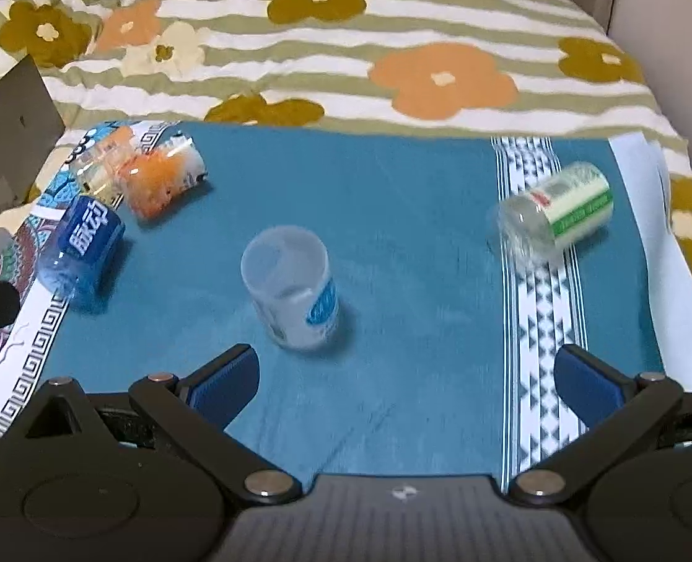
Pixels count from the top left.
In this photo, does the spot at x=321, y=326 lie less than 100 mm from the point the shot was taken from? nope
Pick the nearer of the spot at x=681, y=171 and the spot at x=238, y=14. the spot at x=681, y=171
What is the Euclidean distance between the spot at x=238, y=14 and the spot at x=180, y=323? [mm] 965 mm
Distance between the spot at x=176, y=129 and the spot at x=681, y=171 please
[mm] 736 mm
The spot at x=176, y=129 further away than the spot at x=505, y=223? yep
